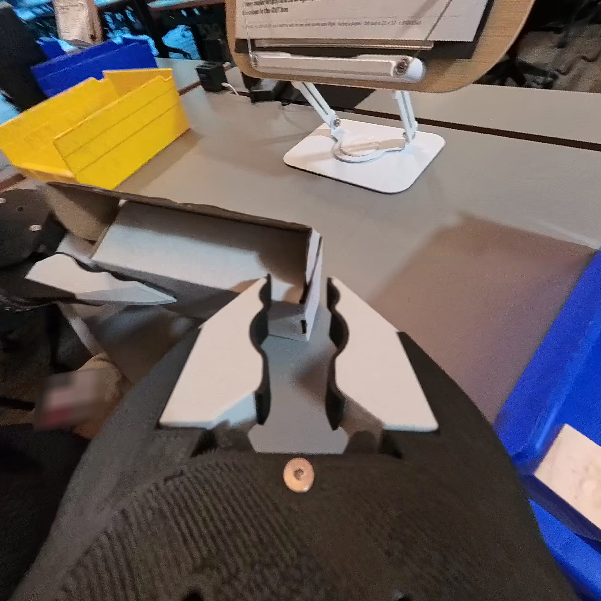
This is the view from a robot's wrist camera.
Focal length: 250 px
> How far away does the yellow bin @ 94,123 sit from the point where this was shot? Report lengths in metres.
about 0.414 m
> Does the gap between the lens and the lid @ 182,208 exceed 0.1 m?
yes
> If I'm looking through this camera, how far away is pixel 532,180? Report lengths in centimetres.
about 32.5 cm
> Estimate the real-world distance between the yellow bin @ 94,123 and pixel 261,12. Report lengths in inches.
about 12.7 in
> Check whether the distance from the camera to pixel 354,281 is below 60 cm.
yes
